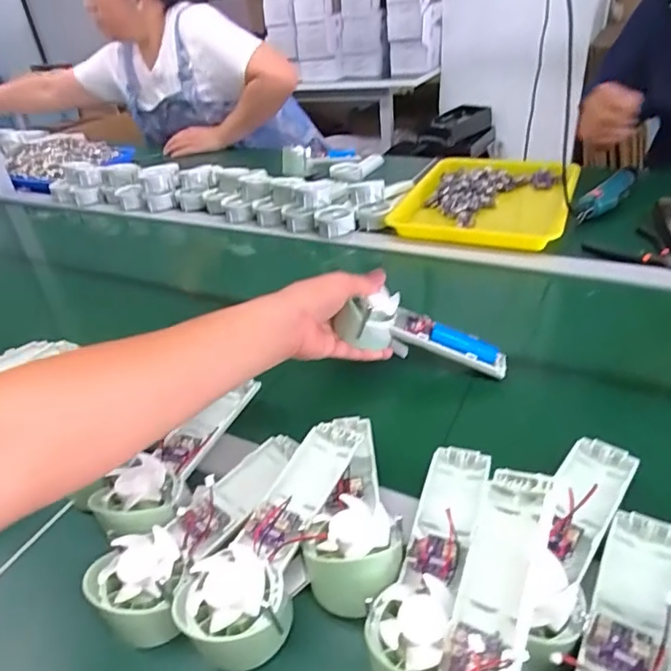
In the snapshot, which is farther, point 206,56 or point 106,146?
point 106,146

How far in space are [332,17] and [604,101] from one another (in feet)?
4.130

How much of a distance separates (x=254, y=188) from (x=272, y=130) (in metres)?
0.459

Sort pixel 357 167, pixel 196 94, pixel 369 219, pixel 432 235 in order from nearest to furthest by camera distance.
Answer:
pixel 432 235, pixel 369 219, pixel 357 167, pixel 196 94

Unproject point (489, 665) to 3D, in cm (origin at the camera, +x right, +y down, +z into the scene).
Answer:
(7.1, 15.1, 24.0)

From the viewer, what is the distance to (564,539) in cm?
32.9

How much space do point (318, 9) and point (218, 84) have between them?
77.4 cm

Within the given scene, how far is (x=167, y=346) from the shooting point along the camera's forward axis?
1.180 ft

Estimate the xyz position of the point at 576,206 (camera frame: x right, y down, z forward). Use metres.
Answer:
(0.353, -0.190, 0.768)

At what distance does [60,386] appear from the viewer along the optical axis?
0.289 meters

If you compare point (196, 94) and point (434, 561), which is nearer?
point (434, 561)

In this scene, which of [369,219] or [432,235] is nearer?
[432,235]

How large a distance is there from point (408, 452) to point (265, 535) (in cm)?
19.5

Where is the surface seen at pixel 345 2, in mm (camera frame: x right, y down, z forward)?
(32, -1073, 1688)

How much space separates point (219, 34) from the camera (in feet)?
3.447

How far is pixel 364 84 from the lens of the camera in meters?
1.677

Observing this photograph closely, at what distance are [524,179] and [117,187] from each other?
0.756 meters

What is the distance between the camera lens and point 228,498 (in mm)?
397

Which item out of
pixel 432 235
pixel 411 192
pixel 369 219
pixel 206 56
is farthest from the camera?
pixel 206 56

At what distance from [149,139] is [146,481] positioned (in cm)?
121.4

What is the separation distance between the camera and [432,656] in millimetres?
272

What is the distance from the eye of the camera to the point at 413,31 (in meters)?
1.750

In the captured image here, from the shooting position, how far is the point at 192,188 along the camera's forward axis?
96.7cm
